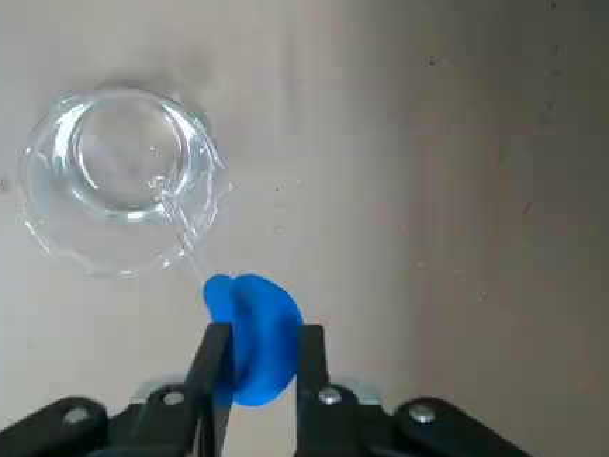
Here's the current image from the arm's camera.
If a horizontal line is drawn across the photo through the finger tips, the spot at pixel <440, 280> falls above it.
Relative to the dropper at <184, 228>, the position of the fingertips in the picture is lower.
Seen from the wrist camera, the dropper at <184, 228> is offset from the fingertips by 3 inches to the left.
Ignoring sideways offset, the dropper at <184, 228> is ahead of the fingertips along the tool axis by 9 inches.
